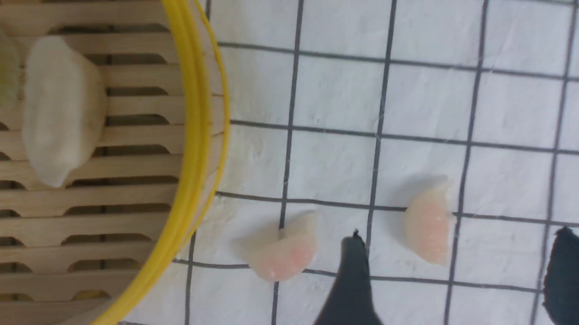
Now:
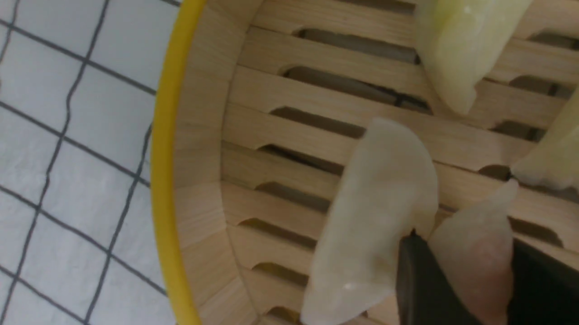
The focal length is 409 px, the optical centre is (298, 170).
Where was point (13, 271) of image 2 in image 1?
out of view
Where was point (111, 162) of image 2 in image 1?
out of view
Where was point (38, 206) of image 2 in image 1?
out of view
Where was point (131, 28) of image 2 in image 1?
out of view
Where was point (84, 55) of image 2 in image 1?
out of view
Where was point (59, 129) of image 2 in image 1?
out of view
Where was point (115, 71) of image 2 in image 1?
out of view
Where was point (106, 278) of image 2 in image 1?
out of view
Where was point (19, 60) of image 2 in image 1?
out of view
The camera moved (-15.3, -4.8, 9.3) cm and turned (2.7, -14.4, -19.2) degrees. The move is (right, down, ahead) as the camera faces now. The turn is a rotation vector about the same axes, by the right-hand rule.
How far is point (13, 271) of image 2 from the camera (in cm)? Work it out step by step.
In image 1: out of view, so can't triangulate
Depth by eye ≈ 22.2 cm
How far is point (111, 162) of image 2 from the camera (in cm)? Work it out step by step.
In image 1: out of view, so can't triangulate
Depth by eye ≈ 20.2 cm
